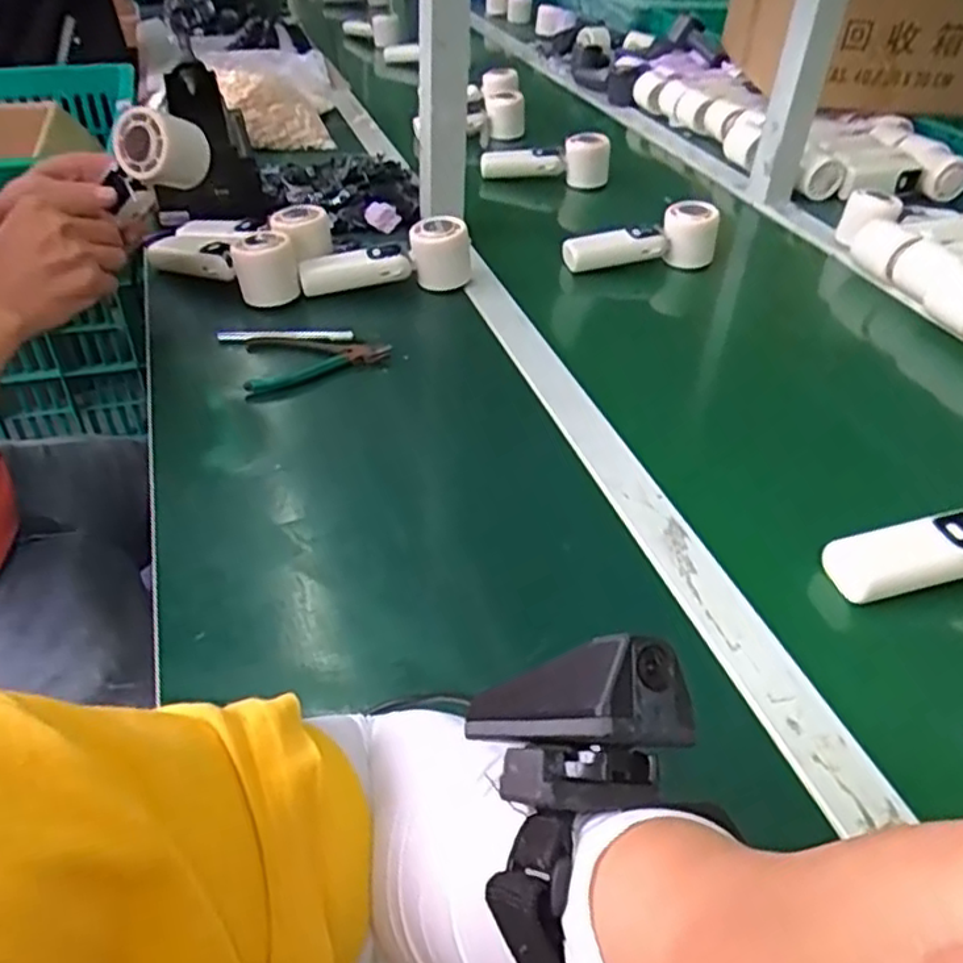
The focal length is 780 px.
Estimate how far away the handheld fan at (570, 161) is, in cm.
102.3
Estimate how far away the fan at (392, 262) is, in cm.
77.7
